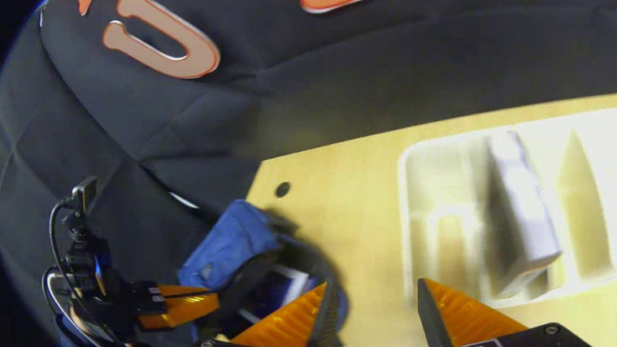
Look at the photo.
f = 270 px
The book near column 520, row 214 vs the blue schoolbag near column 227, row 251: is the first one farther from the camera? Answer yes or no.
Answer:
no
Depth order question: does the point at column 159, row 56 come after the point at column 295, row 189 going away from the camera? Answer yes or no.
Answer:
no
what depth is the wooden table near column 362, row 232 at
I need it in millimetres. No need to be exact.
Answer:
516 mm
What is the distance between the camera and the point at column 549, row 53 in millimetres? No need to be exact.
Answer:
283 mm
Tell me the distance from the camera to the point at column 369, row 38. I need it in millimetres. No need to be exact.
Answer:
385 mm
Camera distance of the point at column 162, row 142 in millimetres? No need to be exact.
Answer:
746 mm
i need the depth for the point at column 260, row 15
I need it in millimetres. No need to be exact.
Answer:
363 mm
how far between the blue schoolbag near column 227, row 251 and the book near column 520, row 214
I need it in millimetres. No need to be exact.
Answer:
531 mm
